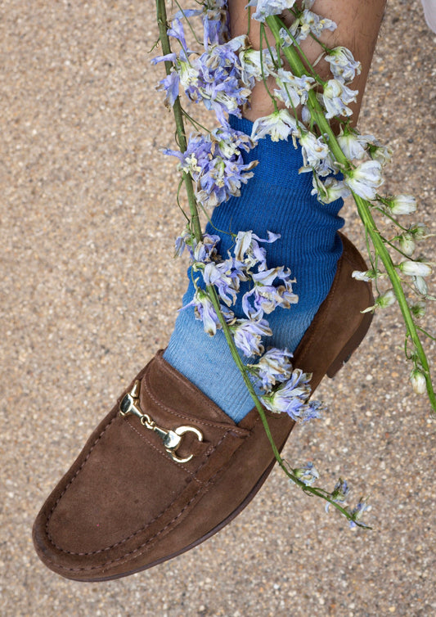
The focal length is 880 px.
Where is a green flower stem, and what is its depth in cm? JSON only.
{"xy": [263, 416], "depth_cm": 48.6}
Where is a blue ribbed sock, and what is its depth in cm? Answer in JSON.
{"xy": [291, 251], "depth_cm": 54.8}
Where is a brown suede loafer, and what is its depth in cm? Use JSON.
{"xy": [181, 457], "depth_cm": 59.0}
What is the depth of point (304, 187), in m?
0.525
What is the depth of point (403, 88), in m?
0.754
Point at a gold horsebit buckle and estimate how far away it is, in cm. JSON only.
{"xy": [150, 424], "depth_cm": 59.2}
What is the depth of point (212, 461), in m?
0.589
